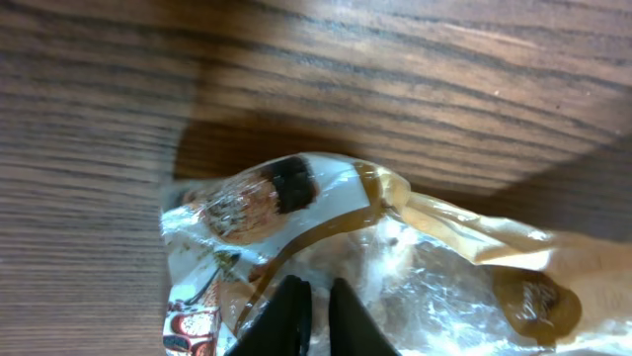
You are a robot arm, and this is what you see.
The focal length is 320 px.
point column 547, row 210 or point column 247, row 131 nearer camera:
point column 247, row 131
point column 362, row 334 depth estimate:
61 millimeters
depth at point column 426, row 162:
111 millimeters
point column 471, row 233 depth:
121 millimeters
